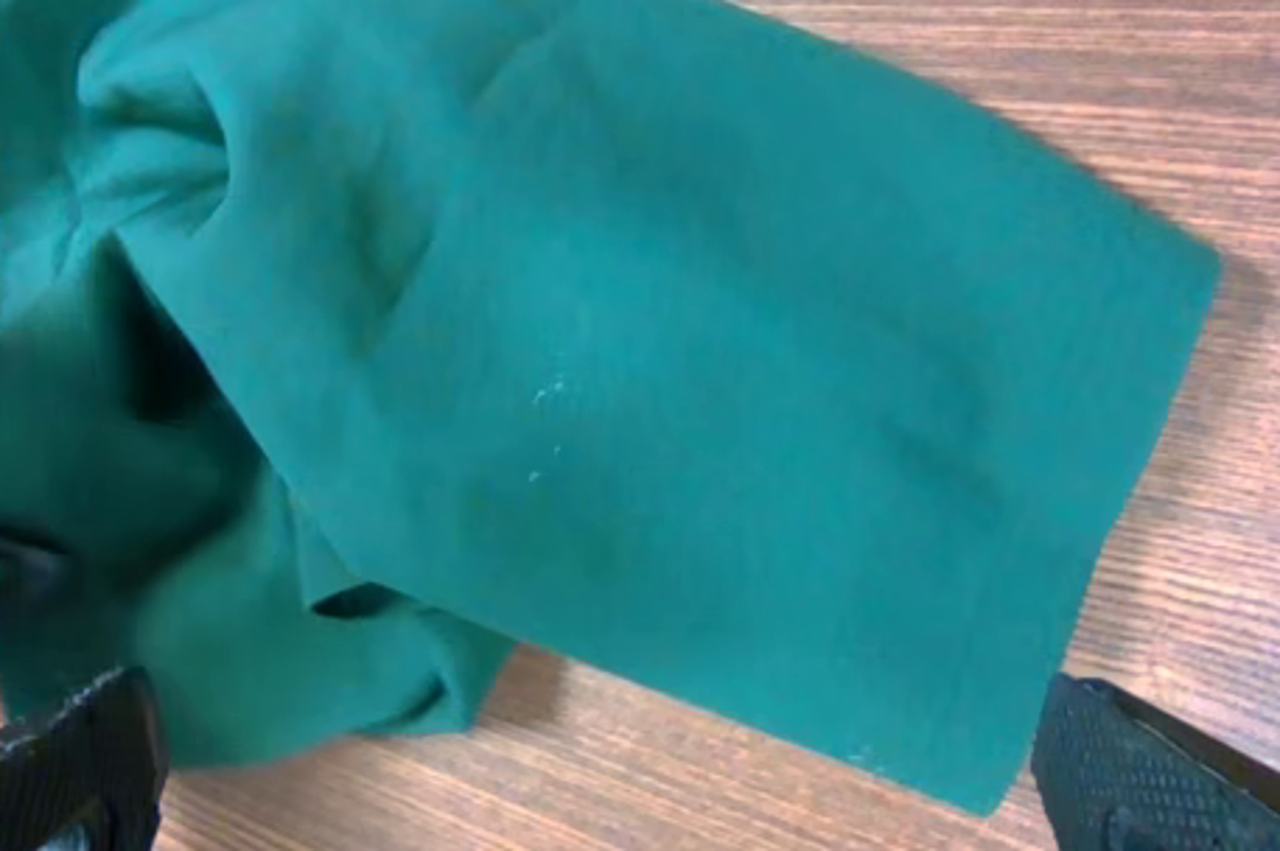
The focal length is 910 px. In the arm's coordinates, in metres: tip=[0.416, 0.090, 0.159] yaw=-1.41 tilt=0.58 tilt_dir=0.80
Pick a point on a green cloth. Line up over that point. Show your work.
Green cloth: at (553, 320)
Going straight down, the gripper lands at: (837, 535)
Error right in the picture ≈ -0.078 m
Error up in the picture ≈ 0.057 m
Picture right, in the arm's axes = (cos(yaw), sin(yaw)) = (cos(-1.41), sin(-1.41)) = (0.160, -0.987)
Picture up, in the arm's axes = (-sin(yaw), cos(yaw)) = (0.987, 0.160)
Move = error right × picture right + error up × picture up = -0.078 × (0.160, -0.987) + 0.057 × (0.987, 0.160) = (0.044, 0.086) m
Target = tip + move = (0.416, 0.090) + (0.044, 0.086) = (0.460, 0.176) m
Length of the move = √(0.044² + 0.086²) = 0.097 m
Lined up before the move (within 0.02 m)? 0.097 ≥ 0.02, so no
